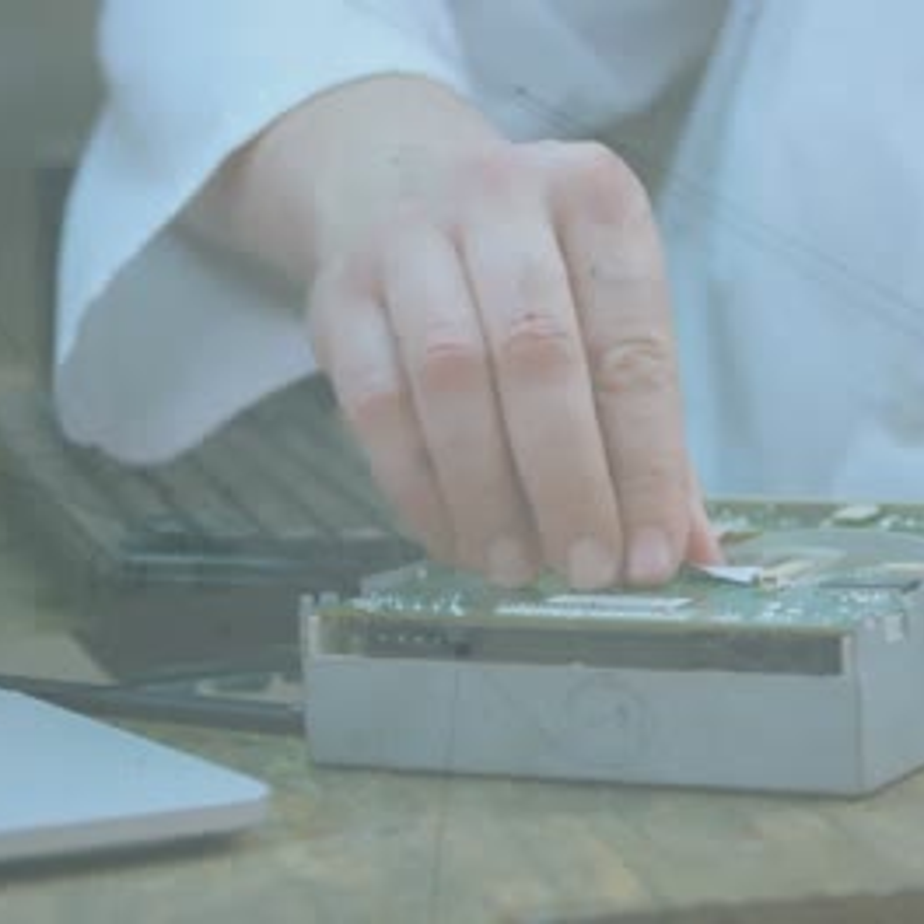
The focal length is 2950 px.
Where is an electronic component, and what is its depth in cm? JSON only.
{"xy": [722, 649], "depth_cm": 69.4}
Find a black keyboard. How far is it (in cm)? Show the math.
Pixel: (201, 526)
Edge pixels: (12, 509), (418, 551)
Apparent size = sqrt((418 - 12)^2 + (551 - 509)^2) = 408 px
True size ≈ 13.9 cm
Depth = focal length * true size / apparent size = 2950 * 13.9 / 408 = 100.5 cm
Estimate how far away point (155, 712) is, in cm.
80.1
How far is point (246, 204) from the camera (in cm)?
94.6
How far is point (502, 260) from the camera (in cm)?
78.6
